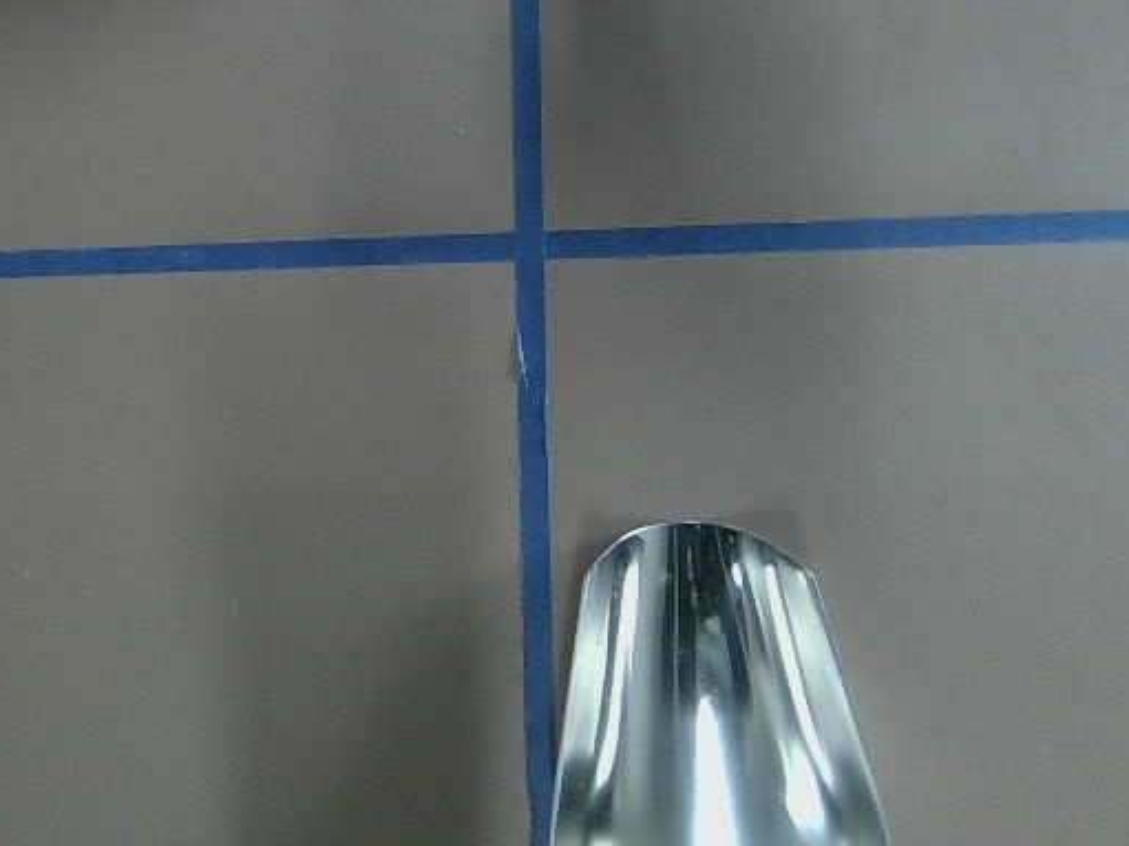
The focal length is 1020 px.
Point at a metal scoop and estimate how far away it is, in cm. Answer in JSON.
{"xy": [708, 723], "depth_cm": 31.1}
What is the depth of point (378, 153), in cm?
36.1
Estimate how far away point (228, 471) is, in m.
0.36
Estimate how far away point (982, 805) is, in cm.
32.0
